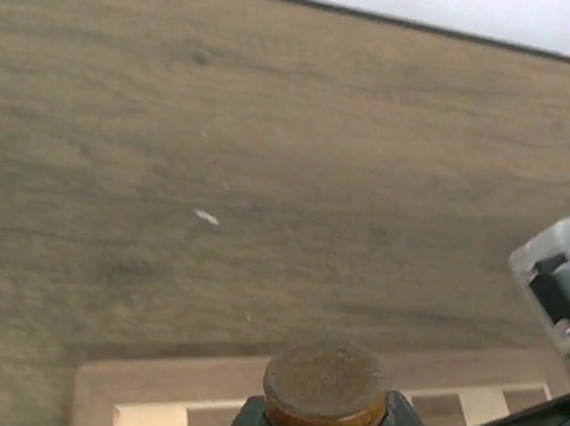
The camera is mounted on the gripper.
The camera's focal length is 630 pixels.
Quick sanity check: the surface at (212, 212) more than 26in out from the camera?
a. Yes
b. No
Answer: b. No
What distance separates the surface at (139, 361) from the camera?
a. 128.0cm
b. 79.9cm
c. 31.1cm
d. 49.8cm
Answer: c. 31.1cm
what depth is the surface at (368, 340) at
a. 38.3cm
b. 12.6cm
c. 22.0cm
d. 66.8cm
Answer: a. 38.3cm
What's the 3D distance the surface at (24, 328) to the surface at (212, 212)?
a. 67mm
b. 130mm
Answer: b. 130mm
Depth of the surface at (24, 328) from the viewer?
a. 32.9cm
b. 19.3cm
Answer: a. 32.9cm
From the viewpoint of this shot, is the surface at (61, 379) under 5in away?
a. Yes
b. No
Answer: b. No
